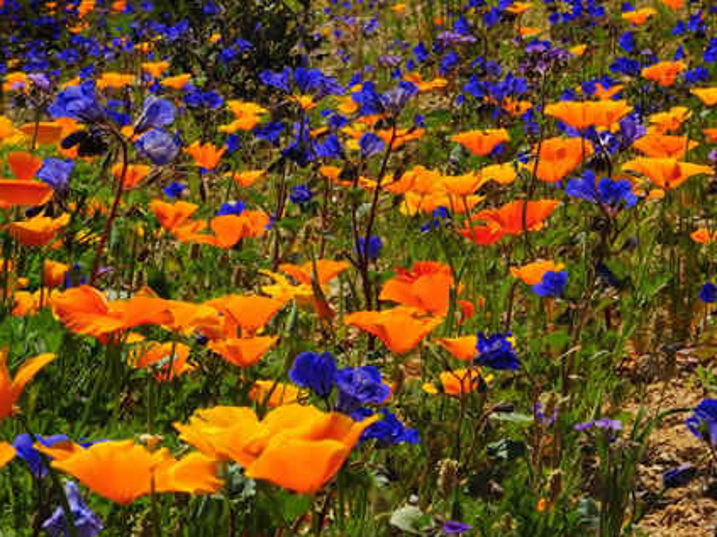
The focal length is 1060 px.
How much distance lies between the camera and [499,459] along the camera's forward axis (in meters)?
2.31

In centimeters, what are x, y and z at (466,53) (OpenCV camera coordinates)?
(74, -147, 720)

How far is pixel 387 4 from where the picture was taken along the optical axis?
10.6 m

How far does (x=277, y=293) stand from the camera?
251 cm

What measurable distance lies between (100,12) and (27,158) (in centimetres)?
787

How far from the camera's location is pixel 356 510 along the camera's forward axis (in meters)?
2.08

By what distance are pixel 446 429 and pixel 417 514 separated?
0.77 metres

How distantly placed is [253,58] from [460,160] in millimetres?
2710

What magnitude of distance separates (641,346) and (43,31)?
1175 centimetres

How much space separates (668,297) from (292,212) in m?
1.93

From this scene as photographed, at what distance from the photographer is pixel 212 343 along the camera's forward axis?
2.09 metres

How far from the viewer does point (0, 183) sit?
2.25 metres

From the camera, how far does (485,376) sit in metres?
2.46

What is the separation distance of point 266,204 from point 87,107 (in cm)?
280

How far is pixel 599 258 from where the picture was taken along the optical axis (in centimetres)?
263

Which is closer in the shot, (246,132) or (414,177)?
(414,177)

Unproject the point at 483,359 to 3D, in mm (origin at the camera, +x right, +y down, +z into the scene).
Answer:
(245, 179, 2055)

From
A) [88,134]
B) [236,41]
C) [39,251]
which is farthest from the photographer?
[236,41]

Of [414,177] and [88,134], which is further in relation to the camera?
[414,177]

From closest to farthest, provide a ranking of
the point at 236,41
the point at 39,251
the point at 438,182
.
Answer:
1. the point at 438,182
2. the point at 39,251
3. the point at 236,41

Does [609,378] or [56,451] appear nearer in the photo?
[56,451]

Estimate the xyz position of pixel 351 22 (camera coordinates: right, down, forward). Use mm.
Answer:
(-63, -2401, 10354)

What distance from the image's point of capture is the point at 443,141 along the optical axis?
5.99 meters
